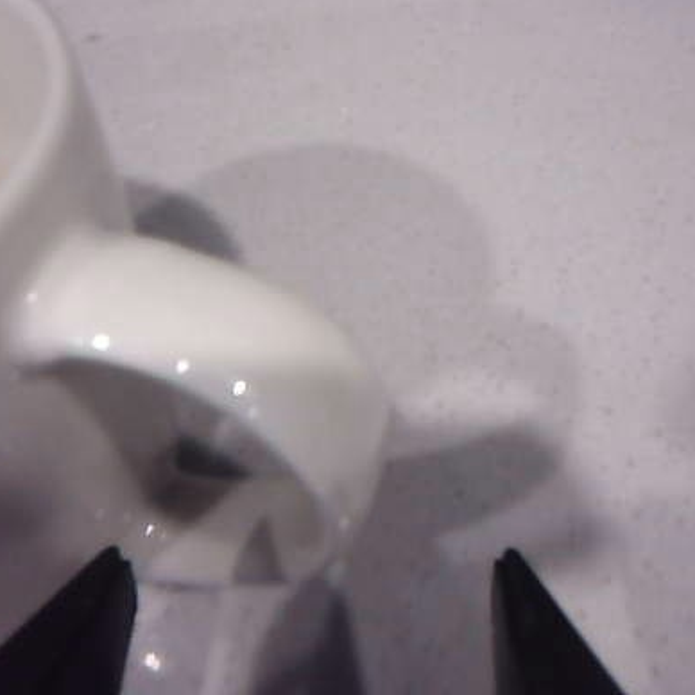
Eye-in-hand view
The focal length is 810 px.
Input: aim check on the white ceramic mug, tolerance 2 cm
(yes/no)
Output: no
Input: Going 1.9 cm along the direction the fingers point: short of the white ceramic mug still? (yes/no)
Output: no
